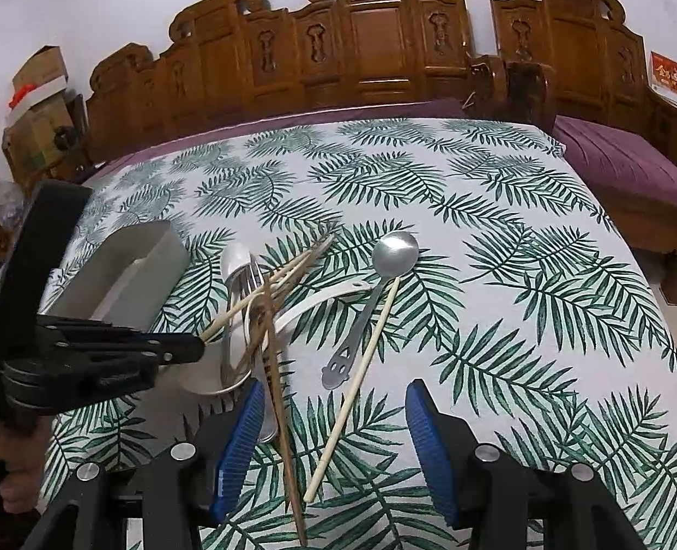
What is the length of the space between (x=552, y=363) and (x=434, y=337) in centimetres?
9.5

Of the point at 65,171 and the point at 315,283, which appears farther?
the point at 65,171

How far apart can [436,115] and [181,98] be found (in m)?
1.20

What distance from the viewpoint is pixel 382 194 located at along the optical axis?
1.353 feet

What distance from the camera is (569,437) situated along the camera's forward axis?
16.1cm

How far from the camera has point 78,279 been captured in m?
0.32

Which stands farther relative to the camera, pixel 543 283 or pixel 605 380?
pixel 543 283

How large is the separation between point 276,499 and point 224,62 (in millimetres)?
1613

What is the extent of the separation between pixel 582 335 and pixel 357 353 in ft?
0.61

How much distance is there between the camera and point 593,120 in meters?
0.95

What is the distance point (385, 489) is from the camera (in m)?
0.17

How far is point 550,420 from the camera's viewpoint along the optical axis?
174 mm

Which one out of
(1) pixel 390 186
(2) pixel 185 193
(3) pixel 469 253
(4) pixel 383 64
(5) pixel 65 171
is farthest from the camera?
(5) pixel 65 171

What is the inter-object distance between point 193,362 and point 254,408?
0.474 ft

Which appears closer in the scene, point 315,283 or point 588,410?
point 588,410

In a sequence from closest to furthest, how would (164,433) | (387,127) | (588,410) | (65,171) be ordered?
(588,410), (164,433), (387,127), (65,171)

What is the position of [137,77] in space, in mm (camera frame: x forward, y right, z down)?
(1341, -1065, -1095)

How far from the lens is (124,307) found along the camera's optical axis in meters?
0.27

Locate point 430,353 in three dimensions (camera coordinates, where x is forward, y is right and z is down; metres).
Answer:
(0.232, 0.067, 0.056)

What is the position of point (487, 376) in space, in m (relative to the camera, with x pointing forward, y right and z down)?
(0.209, 0.104, 0.069)

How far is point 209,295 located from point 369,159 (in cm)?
32.1

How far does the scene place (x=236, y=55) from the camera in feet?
3.99

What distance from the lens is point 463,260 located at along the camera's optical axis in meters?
0.30
